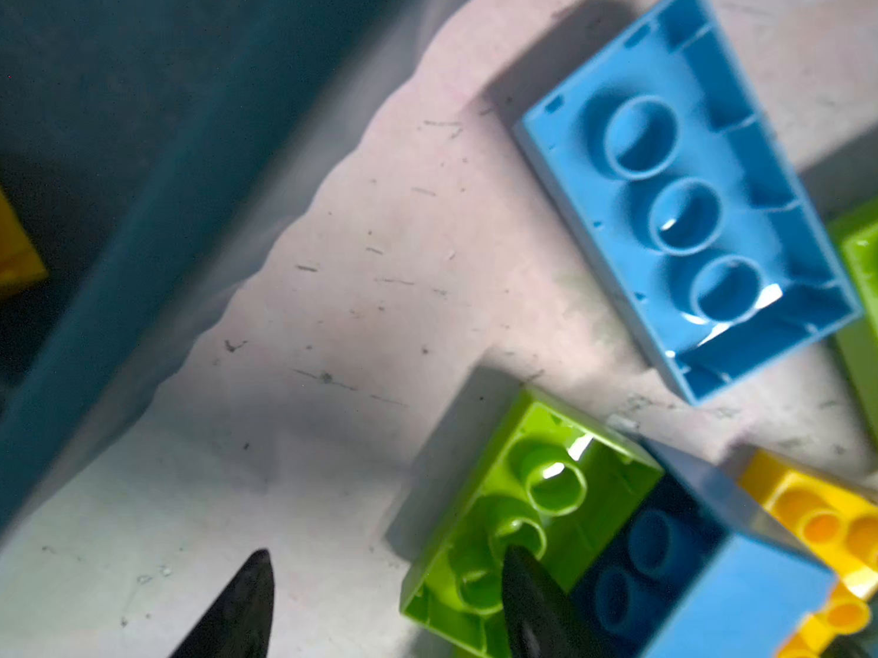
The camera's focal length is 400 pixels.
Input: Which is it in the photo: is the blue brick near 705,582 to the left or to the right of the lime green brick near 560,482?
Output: right
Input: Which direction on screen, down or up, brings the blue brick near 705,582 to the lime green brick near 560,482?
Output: up
